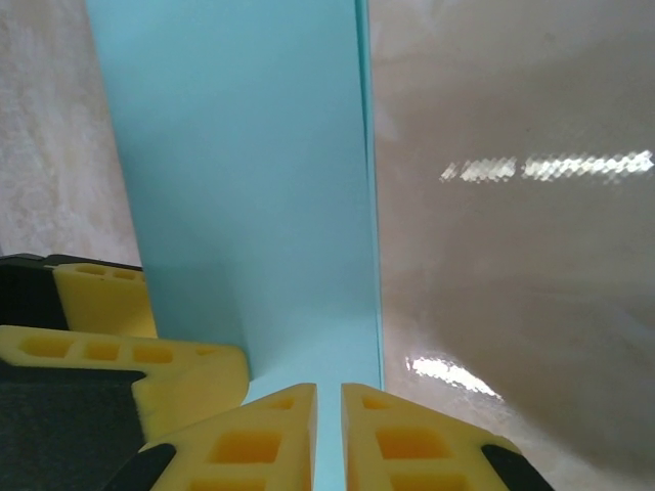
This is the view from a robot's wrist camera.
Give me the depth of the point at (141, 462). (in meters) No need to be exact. around 0.06 m
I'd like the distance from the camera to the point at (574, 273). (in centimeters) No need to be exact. around 8 cm
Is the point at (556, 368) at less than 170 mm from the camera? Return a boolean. true
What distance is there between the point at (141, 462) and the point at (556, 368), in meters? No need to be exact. around 0.08 m
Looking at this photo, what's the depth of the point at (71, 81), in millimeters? around 219 mm
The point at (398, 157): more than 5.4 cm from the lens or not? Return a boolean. true
